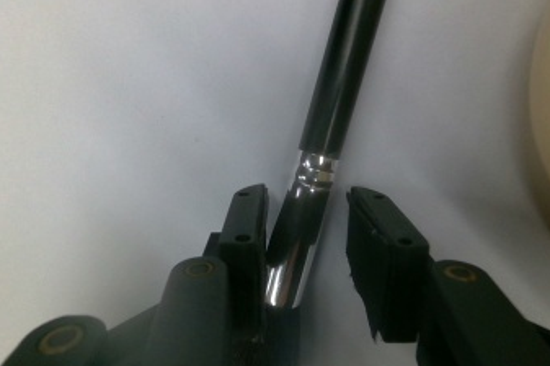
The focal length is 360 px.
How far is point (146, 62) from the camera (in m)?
0.112
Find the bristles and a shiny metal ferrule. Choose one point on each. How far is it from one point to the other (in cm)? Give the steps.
Bristles: pixel (270, 363), depth ≈ 9.2 cm
Shiny metal ferrule: pixel (302, 236), depth ≈ 8.8 cm
Offset in the image plane ≈ 3.5 cm
Depth offset = 9.2 − 8.8 = 0.4 cm
Total distance = √(offset in the image plane² + depth offset²) = √(3.5² + 0.4²) = 3.5 cm
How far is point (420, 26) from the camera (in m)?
0.098
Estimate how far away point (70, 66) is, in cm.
11.7
